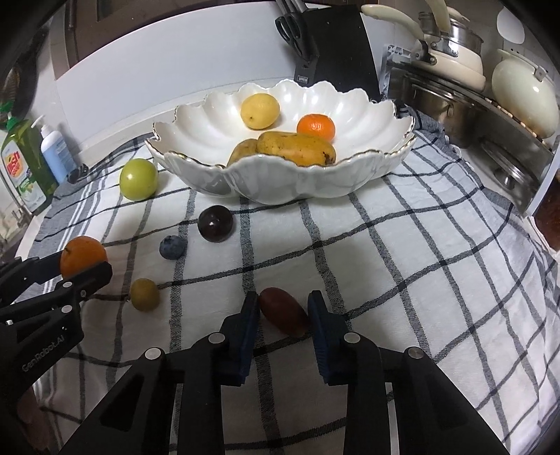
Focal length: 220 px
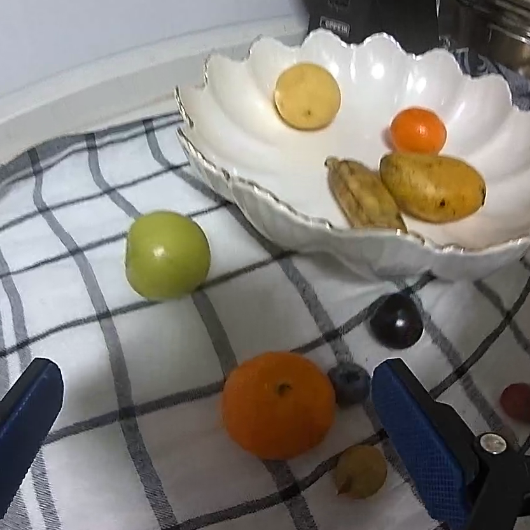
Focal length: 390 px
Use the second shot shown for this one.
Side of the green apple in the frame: left.
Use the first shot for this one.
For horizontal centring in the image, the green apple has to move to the right.
